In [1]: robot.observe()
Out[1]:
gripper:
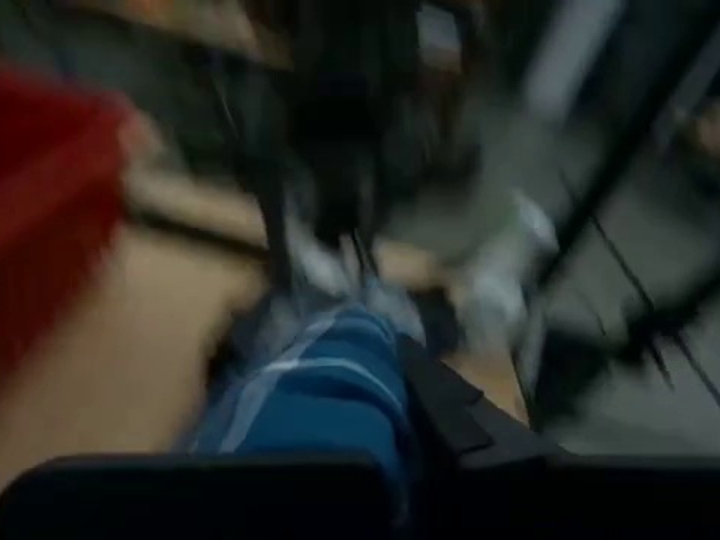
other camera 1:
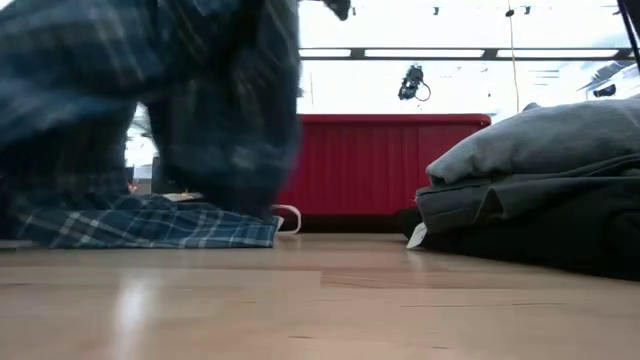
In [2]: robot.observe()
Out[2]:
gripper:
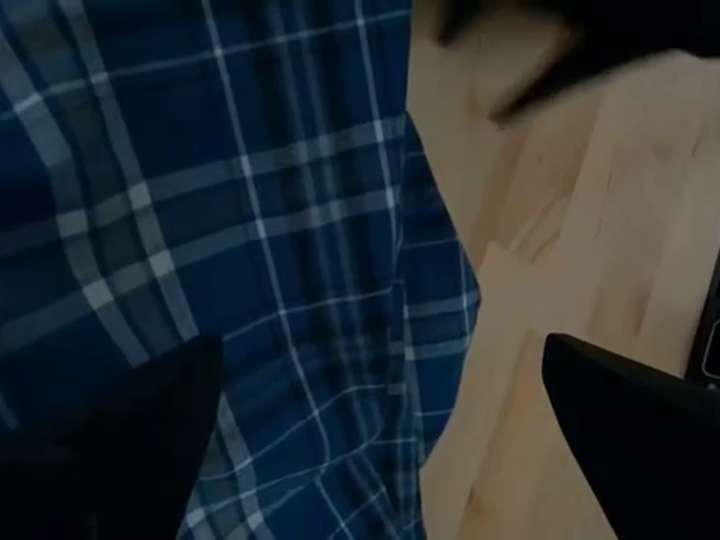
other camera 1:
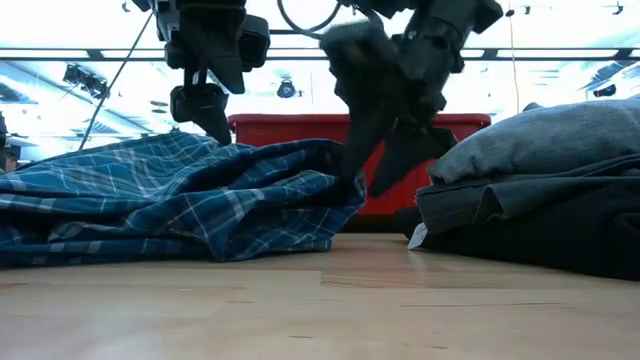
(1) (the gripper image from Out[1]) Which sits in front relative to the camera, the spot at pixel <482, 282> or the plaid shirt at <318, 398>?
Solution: the plaid shirt at <318, 398>
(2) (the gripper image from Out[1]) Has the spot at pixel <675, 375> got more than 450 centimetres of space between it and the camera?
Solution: no
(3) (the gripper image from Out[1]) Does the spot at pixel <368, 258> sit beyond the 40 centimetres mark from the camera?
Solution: no
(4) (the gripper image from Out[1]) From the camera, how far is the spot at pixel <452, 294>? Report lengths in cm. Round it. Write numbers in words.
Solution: eighty centimetres
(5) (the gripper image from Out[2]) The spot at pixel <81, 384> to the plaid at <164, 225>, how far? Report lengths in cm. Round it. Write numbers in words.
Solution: six centimetres
